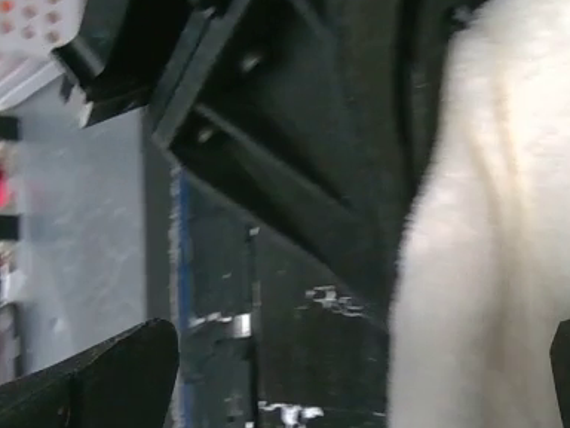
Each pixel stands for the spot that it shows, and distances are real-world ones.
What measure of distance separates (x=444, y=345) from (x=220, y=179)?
0.072 meters

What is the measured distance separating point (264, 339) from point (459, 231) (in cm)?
14.5

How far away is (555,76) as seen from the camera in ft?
0.455

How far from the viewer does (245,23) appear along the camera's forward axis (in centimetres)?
14.0

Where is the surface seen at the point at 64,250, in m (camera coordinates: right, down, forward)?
(-0.179, 0.032, 0.574)

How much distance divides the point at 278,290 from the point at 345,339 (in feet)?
0.164

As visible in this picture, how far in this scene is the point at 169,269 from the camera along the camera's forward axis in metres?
0.364

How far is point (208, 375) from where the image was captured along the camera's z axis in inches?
12.66

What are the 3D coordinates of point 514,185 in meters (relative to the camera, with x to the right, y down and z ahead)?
(0.054, -0.007, 0.147)

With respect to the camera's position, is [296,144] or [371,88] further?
[296,144]

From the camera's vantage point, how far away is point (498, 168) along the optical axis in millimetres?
149

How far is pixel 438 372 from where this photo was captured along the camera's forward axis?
14.7 centimetres

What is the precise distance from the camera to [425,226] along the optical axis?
152 millimetres

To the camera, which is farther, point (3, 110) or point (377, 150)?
point (3, 110)

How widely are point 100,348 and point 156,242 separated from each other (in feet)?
0.862

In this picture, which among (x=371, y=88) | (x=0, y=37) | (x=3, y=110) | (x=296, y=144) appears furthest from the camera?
(x=3, y=110)

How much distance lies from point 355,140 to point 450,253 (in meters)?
0.035

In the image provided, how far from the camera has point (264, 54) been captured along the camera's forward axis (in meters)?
0.153

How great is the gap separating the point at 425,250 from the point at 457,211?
0.039 feet

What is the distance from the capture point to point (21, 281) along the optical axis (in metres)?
0.712

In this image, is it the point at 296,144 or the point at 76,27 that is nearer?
the point at 296,144

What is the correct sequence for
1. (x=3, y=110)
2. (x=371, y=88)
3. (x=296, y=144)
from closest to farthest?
(x=371, y=88) < (x=296, y=144) < (x=3, y=110)

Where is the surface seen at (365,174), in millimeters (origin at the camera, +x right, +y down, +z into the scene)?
(19, -9, 150)
